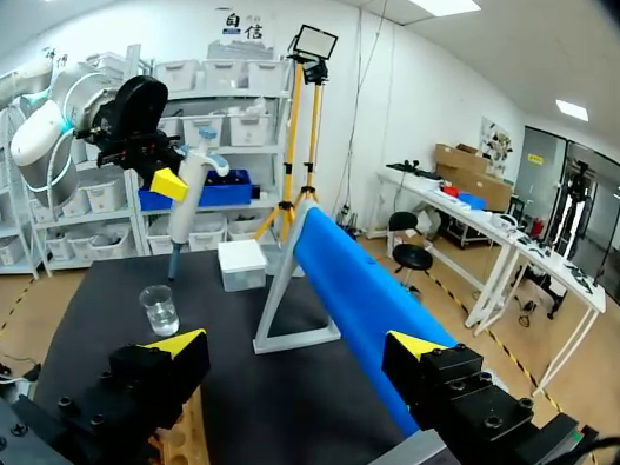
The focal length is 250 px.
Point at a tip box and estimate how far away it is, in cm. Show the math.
Position in the image: (242, 263)
Edges: (220, 268), (267, 260)
Size in the image = sqrt((267 - 220)**2 + (268 - 260)**2) = 48 px
True size ~ 10.8 cm
Distance = focal length * true size / size in the image = 250 * 10.8 / 48 = 56.2 cm
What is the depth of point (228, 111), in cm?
145.3
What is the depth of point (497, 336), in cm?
136.2
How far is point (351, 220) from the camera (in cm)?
279.5
